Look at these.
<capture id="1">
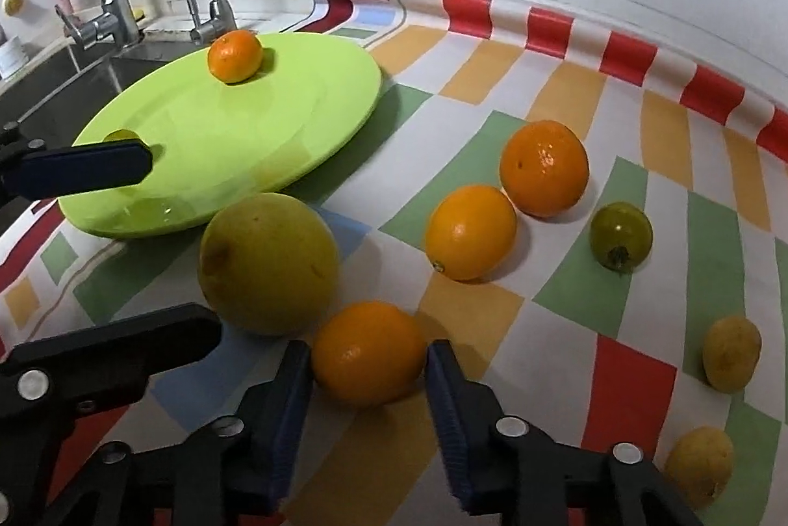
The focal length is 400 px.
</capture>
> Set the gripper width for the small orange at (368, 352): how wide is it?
3.3 centimetres.
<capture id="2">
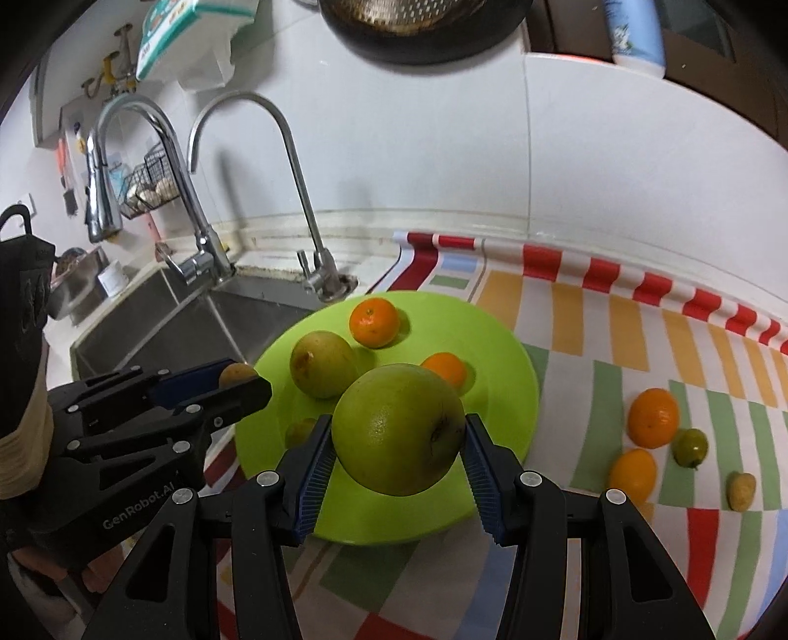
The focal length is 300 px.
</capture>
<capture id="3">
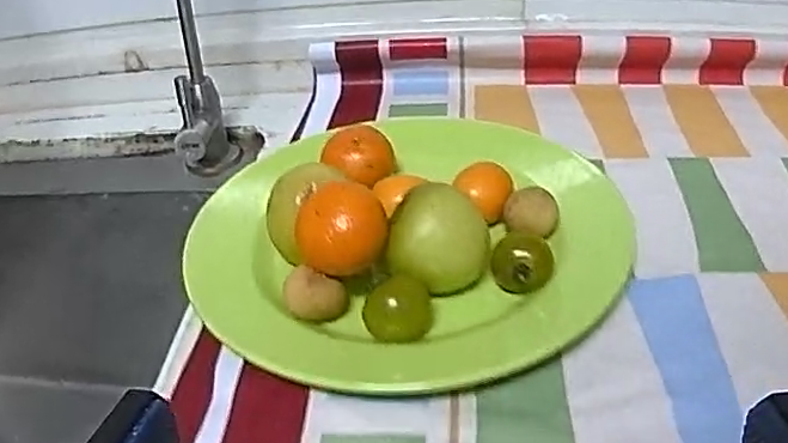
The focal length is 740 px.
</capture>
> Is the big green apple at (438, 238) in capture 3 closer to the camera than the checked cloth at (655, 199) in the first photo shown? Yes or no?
No.
